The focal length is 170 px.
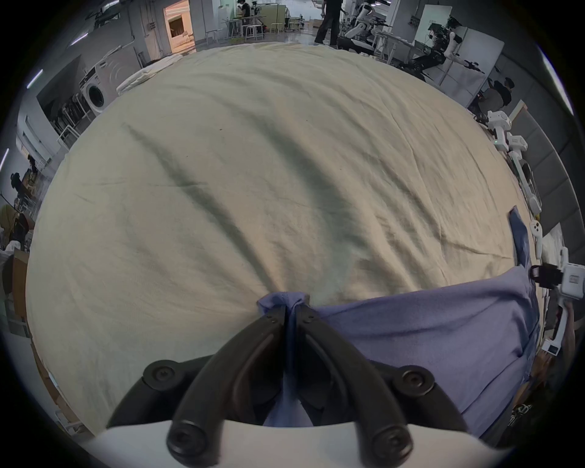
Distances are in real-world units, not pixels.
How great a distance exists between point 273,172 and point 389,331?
14.5 centimetres

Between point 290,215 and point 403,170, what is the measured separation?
122 millimetres

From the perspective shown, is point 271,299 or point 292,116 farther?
point 292,116

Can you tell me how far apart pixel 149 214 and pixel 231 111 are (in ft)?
0.46

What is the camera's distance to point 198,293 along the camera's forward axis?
0.09 meters

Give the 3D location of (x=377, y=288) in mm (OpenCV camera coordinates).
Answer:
(58, 37, 106)

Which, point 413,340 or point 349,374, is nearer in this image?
point 349,374

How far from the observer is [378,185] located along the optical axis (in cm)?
12.8

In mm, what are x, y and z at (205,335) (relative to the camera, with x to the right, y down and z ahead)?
(-52, 60, 84)

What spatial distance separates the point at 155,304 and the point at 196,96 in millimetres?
270

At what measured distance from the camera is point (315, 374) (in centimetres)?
6.7

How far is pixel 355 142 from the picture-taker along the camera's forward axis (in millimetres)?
145

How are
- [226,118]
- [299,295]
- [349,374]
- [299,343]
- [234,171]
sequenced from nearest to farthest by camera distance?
[349,374] → [299,343] → [299,295] → [234,171] → [226,118]

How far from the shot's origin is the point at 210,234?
0.10 metres

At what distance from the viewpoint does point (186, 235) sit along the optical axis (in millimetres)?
104

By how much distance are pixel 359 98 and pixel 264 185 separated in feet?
0.69

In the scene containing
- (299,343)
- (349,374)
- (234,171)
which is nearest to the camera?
(349,374)

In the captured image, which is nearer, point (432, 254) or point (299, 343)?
point (299, 343)

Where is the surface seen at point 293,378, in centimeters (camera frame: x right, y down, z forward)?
(0.1, 8.6, 8.0)

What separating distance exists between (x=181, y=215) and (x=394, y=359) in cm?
19.1

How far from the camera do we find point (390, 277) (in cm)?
10.5

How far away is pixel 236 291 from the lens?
94 millimetres

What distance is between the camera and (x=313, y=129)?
0.482 ft
